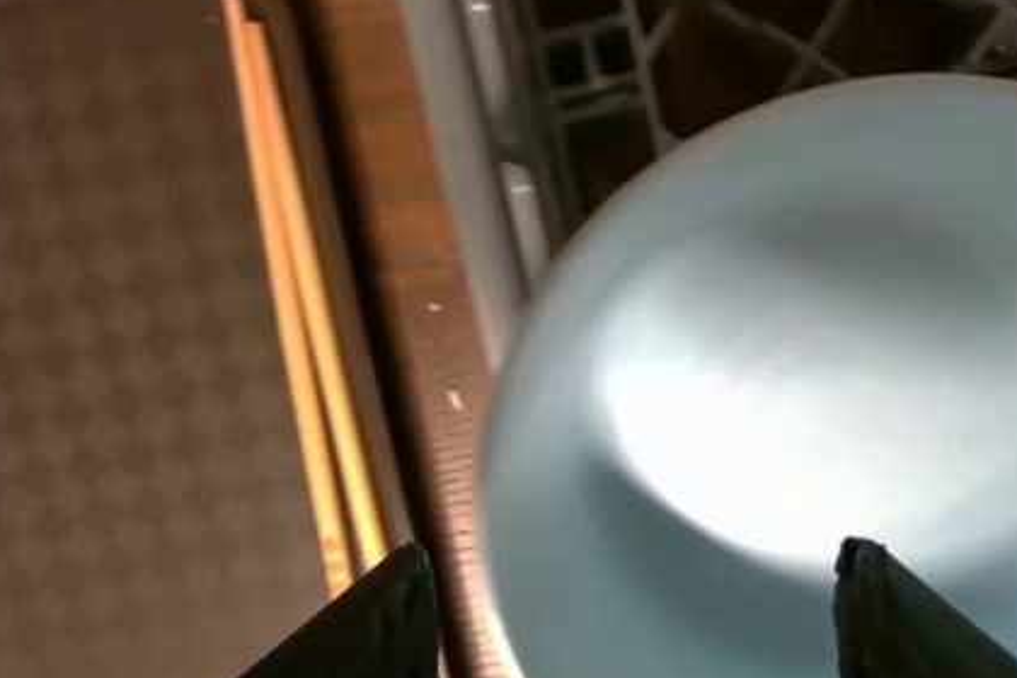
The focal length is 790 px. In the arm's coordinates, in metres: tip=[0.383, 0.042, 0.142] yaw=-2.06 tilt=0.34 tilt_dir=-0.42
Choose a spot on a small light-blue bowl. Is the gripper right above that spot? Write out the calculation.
Small light-blue bowl: pixel (918, 403)
Where the gripper would land: (627, 486)
Error right in the image ≈ 0.053 m
Error up in the image ≈ 0.016 m
Image right, in the arm's axes = (cos(yaw), sin(yaw)) = (cos(-2.06), sin(-2.06)) = (-0.470, -0.883)
Image up, in the arm's axes = (-sin(yaw), cos(yaw)) = (0.883, -0.470)
Move = error right * image right + error up * image up = 0.053 * (-0.470, -0.883) + 0.016 * (0.883, -0.470) = (-0.011, -0.054) m
Goal = tip + move = (0.383, 0.042) + (-0.011, -0.054) = (0.372, -0.012) m
Length of the move = sqrt((-0.011)^2 + (-0.054)^2) = 0.055 m
Lined up (within 0.02 m)? 0.055 >= 0.02, so no
